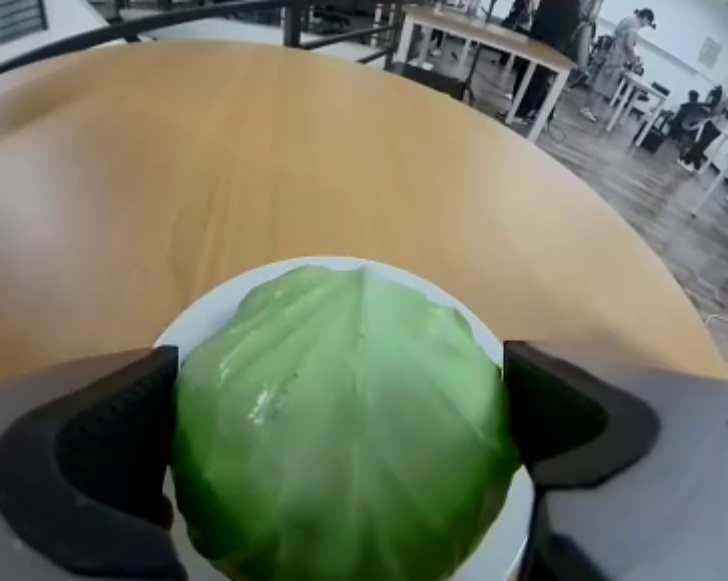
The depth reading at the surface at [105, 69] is 0.238 metres.
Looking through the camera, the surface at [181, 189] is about 0.160 metres away.
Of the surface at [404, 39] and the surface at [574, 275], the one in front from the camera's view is the surface at [574, 275].
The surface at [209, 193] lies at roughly 0.163 metres from the camera.
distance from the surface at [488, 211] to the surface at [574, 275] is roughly 0.074 metres
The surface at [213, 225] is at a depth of 0.151 metres.
